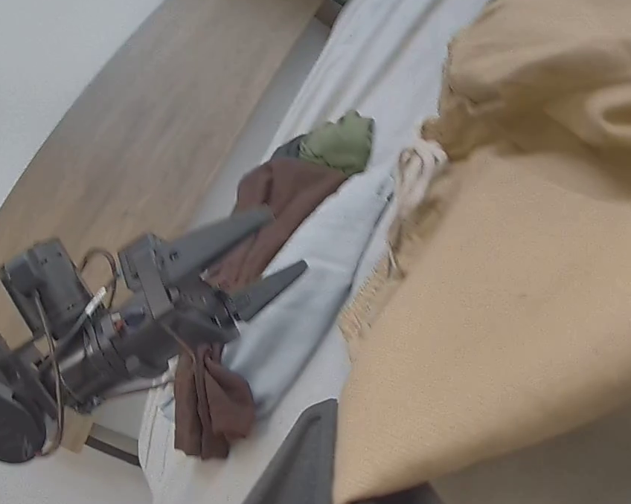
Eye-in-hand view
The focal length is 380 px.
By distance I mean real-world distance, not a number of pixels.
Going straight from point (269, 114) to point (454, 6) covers 0.70 meters.
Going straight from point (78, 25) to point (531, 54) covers 1.14 meters.
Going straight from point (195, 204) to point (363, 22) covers 0.58 meters.
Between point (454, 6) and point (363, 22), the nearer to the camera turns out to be point (454, 6).
